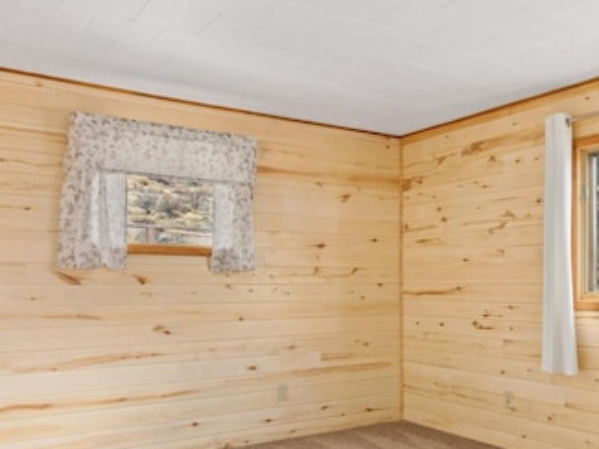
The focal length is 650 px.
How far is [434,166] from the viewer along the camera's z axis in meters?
4.72

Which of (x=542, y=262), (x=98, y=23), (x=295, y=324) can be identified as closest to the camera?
(x=98, y=23)

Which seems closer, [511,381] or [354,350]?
[511,381]

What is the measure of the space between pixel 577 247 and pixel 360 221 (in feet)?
5.35

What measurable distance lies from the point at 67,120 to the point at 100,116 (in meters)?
0.18

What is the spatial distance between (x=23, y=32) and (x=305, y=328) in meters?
2.44

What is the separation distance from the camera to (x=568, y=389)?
11.8ft

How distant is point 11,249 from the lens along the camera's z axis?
11.7 ft

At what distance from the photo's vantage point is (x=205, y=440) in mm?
4025

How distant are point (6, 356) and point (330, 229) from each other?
224cm

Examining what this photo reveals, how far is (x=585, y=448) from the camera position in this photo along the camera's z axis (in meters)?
3.46

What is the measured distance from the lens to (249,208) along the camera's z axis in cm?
425

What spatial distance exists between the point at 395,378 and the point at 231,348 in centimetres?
140

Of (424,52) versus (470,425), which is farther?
(470,425)

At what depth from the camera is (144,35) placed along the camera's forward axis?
10.3ft

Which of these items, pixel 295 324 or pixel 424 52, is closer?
pixel 424 52

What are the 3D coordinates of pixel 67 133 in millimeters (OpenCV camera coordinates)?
(-1277, -486, 3758)

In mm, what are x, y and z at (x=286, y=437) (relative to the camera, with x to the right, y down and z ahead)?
(-88, 1461, 4307)

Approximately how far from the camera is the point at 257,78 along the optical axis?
146 inches

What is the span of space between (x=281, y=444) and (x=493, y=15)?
2849 millimetres

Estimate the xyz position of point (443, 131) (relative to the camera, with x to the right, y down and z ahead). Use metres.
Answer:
(1.02, -0.64, 4.67)

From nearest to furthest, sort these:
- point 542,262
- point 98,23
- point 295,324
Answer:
point 98,23 < point 542,262 < point 295,324

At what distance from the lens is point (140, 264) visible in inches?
154
